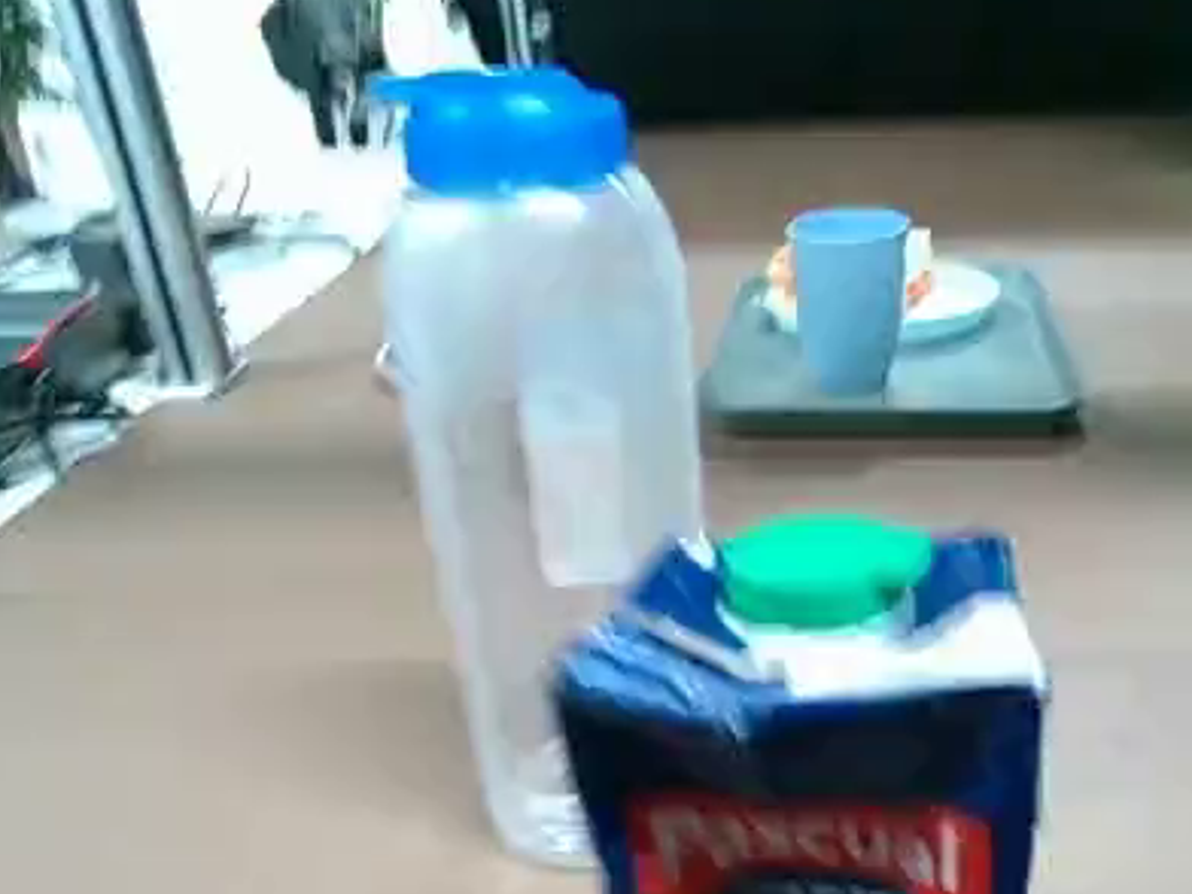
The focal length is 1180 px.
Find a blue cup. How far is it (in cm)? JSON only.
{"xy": [852, 247], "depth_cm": 73.1}
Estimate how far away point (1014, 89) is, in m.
1.82
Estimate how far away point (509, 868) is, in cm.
42.2
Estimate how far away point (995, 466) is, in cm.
69.8
